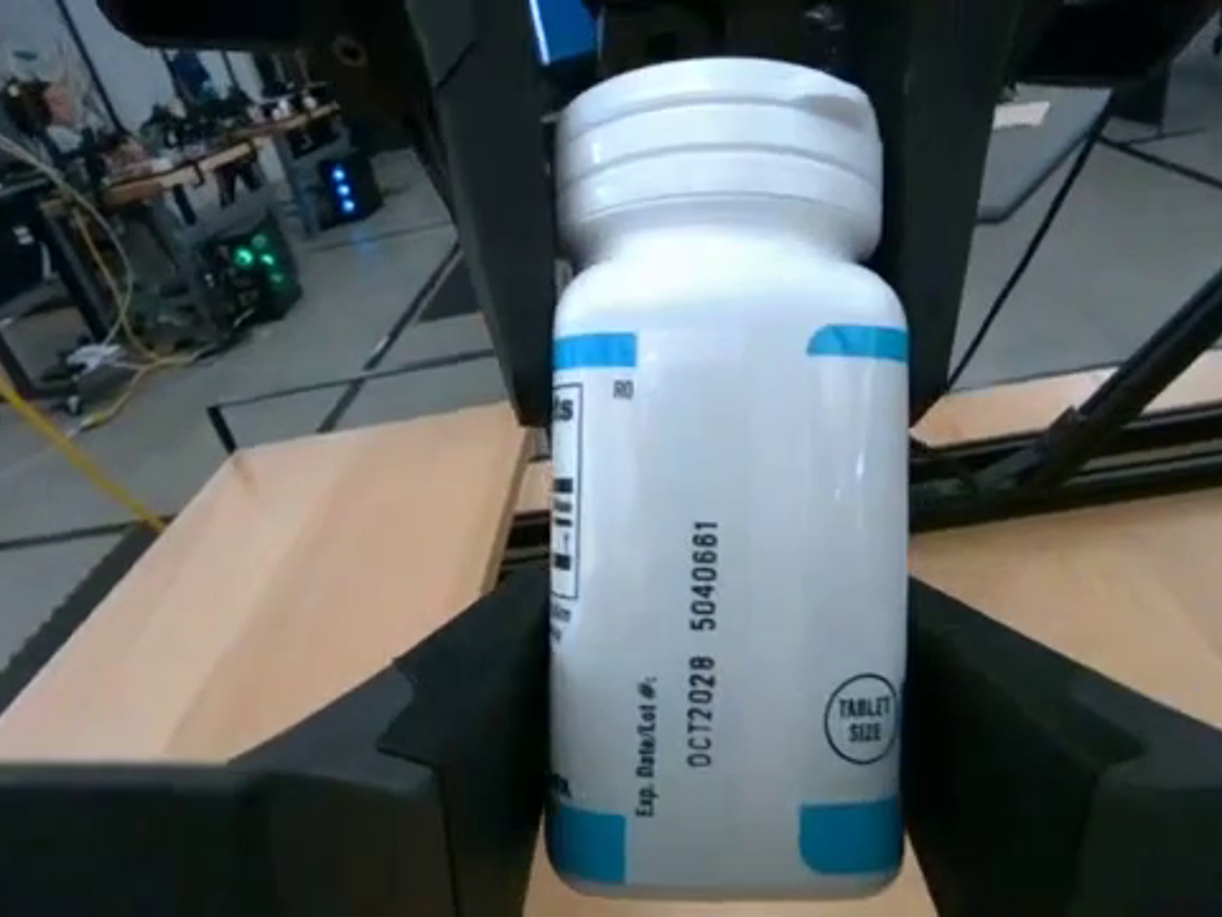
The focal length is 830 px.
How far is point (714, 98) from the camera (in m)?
0.08
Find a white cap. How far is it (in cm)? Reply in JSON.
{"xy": [726, 128], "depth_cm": 8.0}
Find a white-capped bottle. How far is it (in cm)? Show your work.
Location: (731, 373)
Opposite edges: (556, 477), (905, 480)
Size in pixels = √((905 - 556)² + (480 - 477)²) = 349 px
Actual size ≈ 3.4 cm
Depth = focal length · actual size / size in pixels = 830 · 3.4 / 349 = 8.1 cm
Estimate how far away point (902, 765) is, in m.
0.09
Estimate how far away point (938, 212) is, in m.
0.09
